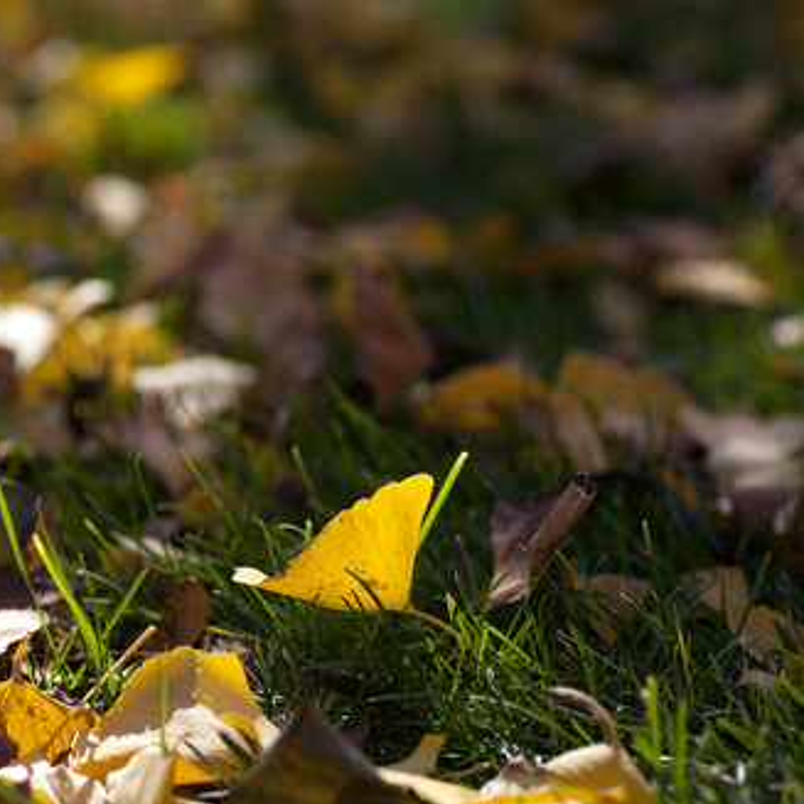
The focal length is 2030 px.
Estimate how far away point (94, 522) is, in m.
0.726
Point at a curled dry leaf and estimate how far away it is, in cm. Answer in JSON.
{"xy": [188, 721], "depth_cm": 57.1}
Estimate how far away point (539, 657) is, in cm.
60.8
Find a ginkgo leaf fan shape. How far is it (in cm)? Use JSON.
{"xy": [357, 554], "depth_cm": 57.9}
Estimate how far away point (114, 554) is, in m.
0.683
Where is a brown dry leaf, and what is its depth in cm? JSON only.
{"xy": [559, 790], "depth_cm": 52.1}
